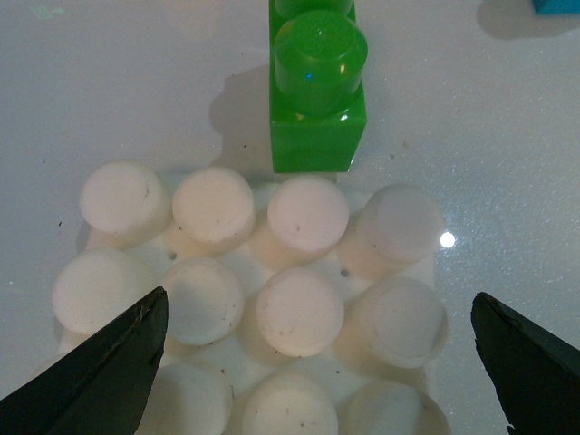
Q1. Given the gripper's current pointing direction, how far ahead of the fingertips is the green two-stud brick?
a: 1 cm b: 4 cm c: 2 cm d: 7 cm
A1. b

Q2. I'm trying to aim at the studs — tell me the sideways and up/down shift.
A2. 0 cm left, 1 cm down

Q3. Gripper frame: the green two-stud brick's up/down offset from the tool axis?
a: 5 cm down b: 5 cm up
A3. b

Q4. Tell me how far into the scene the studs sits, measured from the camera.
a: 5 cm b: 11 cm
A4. b

